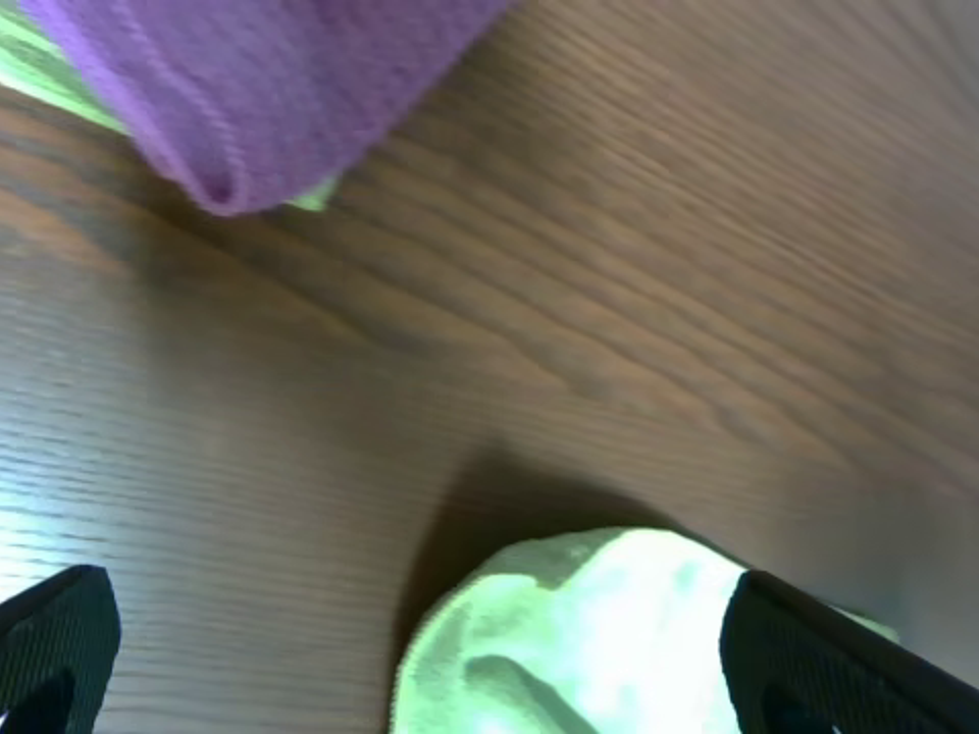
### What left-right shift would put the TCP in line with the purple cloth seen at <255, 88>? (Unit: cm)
3.3cm to the left

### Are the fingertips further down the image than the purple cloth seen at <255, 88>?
yes

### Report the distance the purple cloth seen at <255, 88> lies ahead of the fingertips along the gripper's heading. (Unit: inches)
3.3in

